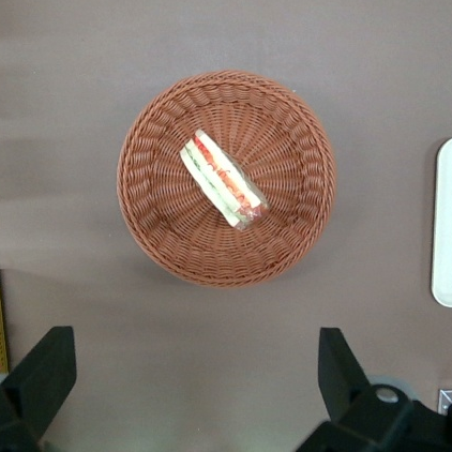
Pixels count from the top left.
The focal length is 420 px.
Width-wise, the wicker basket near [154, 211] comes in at 29.1 cm.
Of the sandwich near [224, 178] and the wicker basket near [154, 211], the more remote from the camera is the wicker basket.
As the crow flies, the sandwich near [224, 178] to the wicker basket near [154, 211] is 14.0 cm.
